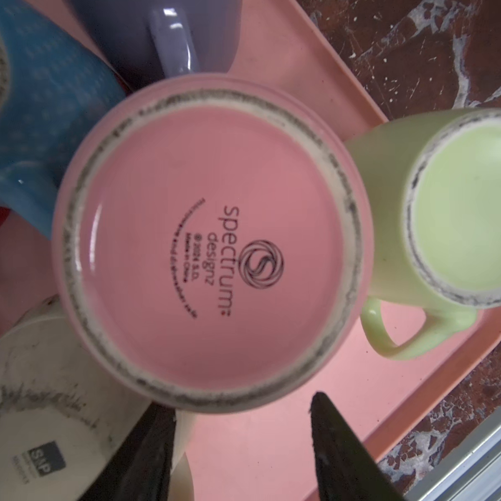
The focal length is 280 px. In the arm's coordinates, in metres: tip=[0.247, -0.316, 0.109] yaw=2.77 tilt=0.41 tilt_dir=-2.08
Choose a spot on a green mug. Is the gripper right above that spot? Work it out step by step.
Green mug: pixel (485, 208)
Where the gripper would land: (235, 319)
Offset right in the picture ~ 0.075 m
Offset up in the picture ~ 0.063 m
Picture right, in the arm's axes = (cos(yaw), sin(yaw)) = (cos(2.77), sin(2.77)) = (-0.932, 0.363)
Picture up, in the arm's axes = (-sin(yaw), cos(yaw)) = (-0.363, -0.932)
Move = offset right * picture right + offset up * picture up = 0.075 * (-0.932, 0.363) + 0.063 * (-0.363, -0.932) = (-0.093, -0.031) m
Goal = tip + move = (0.247, -0.316) + (-0.093, -0.031) = (0.154, -0.347) m
Length of the move = sqrt((-0.093)**2 + (-0.031)**2) = 0.098 m
Lined up (within 0.02 m)? 0.098 >= 0.02, so no
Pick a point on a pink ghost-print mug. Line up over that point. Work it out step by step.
Pink ghost-print mug: pixel (212, 242)
Where the gripper would land: (235, 319)
Offset right in the picture ~ -0.009 m
Offset up in the picture ~ 0.053 m
Picture right, in the arm's axes = (cos(yaw), sin(yaw)) = (cos(2.77), sin(2.77)) = (-0.932, 0.363)
Picture up, in the arm's axes = (-sin(yaw), cos(yaw)) = (-0.363, -0.932)
Move = offset right * picture right + offset up * picture up = -0.009 * (-0.932, 0.363) + 0.053 * (-0.363, -0.932) = (-0.011, -0.053) m
Goal = tip + move = (0.247, -0.316) + (-0.011, -0.053) = (0.236, -0.369) m
Length of the move = sqrt((-0.011)**2 + (-0.053)**2) = 0.054 m
Lined up before moving (within 0.02 m)? 0.054 >= 0.02, so no
